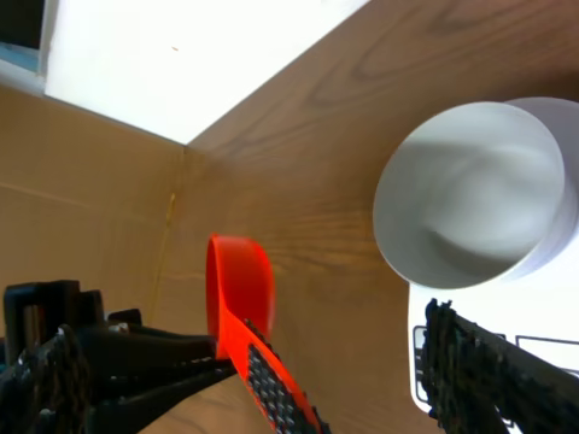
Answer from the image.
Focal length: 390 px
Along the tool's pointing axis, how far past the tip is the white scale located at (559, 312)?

~11.3 centimeters

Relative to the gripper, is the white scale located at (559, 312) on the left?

No

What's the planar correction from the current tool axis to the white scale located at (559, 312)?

Right 18.7 centimeters / down 7.6 centimeters

